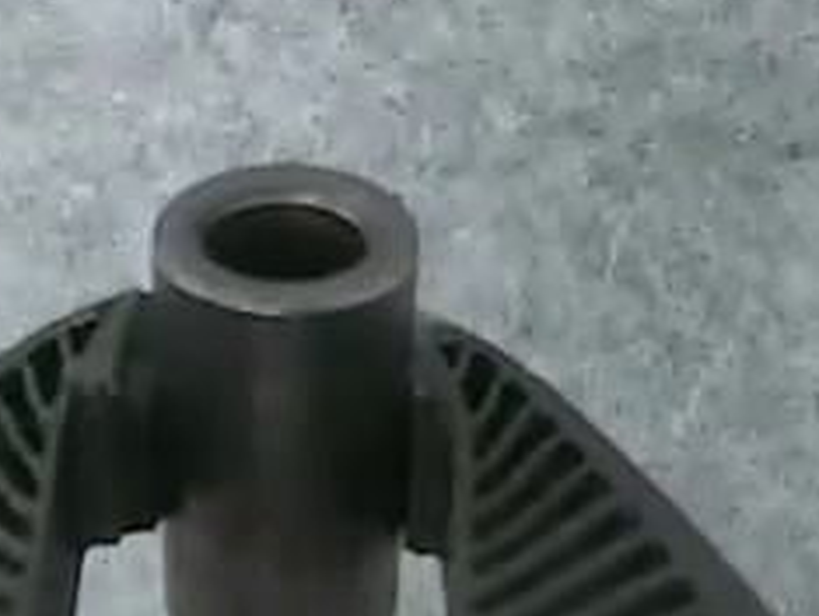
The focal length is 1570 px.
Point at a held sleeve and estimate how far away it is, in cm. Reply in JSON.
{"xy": [285, 565], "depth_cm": 12.5}
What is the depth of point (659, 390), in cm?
26.0
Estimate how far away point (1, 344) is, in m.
0.27
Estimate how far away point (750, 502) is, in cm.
25.3
